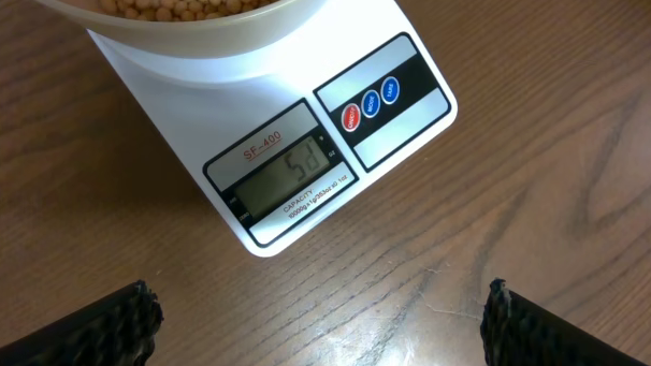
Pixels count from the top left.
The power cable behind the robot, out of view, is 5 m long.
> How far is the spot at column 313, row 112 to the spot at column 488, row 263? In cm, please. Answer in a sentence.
The segment joining the spot at column 313, row 112 and the spot at column 488, row 263 has a length of 14.7 centimetres.
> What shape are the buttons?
The buttons are round.
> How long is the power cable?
5 m
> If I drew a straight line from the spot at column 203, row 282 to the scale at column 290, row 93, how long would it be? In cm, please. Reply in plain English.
Straight-line distance, the spot at column 203, row 282 to the scale at column 290, row 93: 11.7 centimetres.
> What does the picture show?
A white digital scale holding a bowl of small tan balls sits on a brown wood-grain surface, with black gripper fingers at the lower edge.
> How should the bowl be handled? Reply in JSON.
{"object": "bowl", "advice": "Grip it firmly, keep it level and lift slowly so the contents don't spill."}
